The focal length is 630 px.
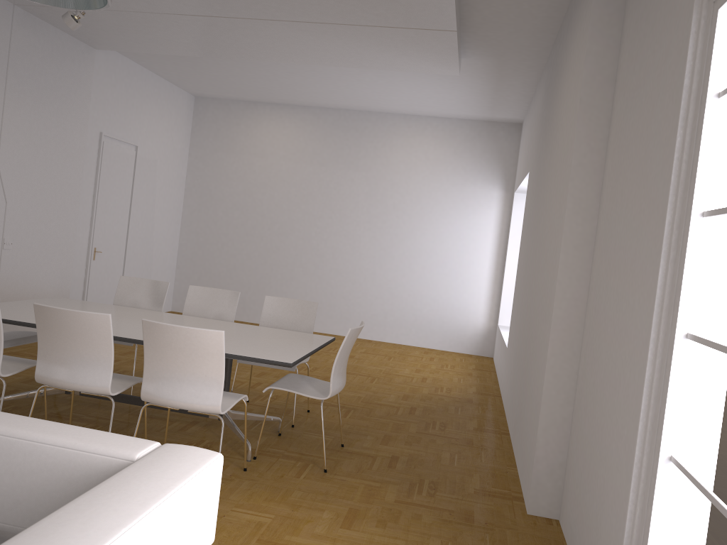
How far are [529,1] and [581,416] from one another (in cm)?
323

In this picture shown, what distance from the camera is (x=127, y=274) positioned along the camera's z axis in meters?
8.81

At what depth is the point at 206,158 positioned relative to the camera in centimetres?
1014

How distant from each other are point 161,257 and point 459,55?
5768 mm

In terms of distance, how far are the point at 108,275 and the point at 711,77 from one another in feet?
25.4

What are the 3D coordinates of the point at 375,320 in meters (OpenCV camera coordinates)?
(0.18, 0.94, 9.69)

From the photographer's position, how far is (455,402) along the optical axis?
6.31 m

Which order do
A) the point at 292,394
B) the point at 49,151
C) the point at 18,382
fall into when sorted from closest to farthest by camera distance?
1. the point at 18,382
2. the point at 292,394
3. the point at 49,151

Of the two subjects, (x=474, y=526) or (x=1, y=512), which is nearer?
(x=1, y=512)

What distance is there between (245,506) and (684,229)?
2.55 metres

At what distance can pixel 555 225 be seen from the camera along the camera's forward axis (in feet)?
13.3

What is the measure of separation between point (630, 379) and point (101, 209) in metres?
7.08

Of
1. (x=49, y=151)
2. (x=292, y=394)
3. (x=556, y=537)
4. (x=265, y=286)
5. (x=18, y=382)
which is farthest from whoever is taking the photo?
(x=265, y=286)

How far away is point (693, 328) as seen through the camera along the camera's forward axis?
2.06m

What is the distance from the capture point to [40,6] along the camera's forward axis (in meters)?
5.91

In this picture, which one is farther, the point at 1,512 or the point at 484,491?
the point at 484,491

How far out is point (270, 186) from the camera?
9.97 m

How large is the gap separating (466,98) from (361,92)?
142 cm

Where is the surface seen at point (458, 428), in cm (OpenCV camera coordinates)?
(82, 144, 538)

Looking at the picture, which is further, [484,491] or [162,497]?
[484,491]

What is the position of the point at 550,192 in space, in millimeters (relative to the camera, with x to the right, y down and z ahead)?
(1355, -483, 4559)

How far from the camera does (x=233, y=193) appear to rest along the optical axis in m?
10.1

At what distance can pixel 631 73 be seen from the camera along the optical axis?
322cm
